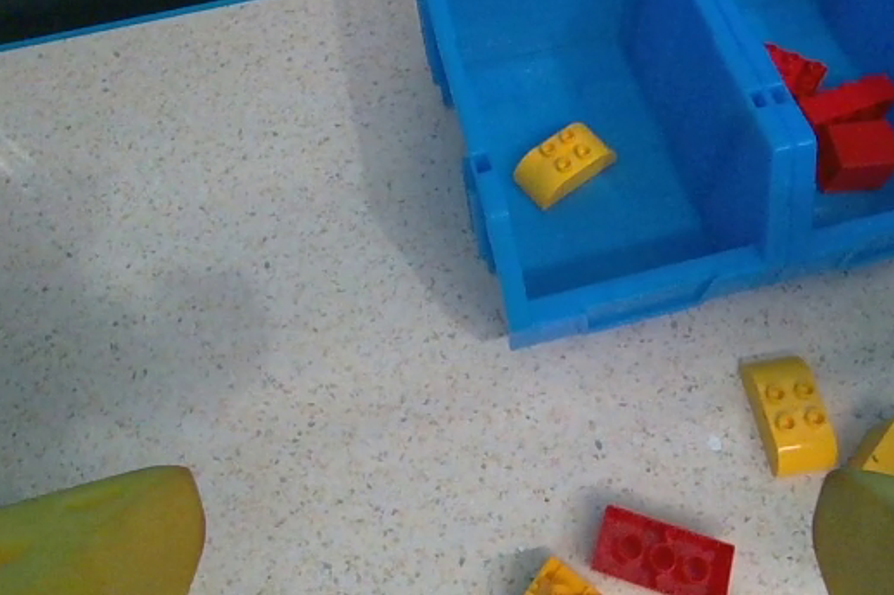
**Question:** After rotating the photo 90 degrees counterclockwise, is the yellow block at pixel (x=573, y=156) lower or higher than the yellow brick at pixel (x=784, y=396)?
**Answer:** Lower

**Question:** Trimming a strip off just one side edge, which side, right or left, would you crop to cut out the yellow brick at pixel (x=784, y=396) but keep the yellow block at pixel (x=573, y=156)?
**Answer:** Right

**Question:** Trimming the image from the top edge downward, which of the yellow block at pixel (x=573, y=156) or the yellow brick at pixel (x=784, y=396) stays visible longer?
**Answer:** The yellow brick

